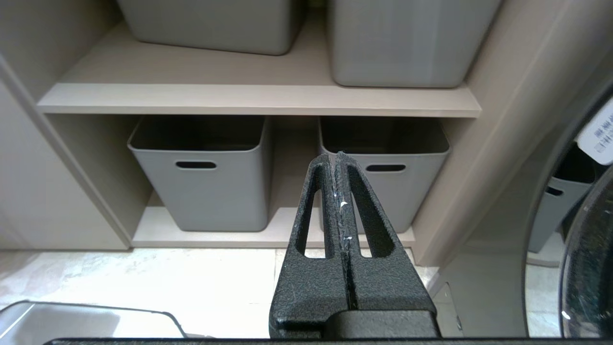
[request] Verify: the surface at [366, 109] has smaller depth from the camera than the grey storage bins at [198, 172]. Reply YES or NO.
[reply] YES
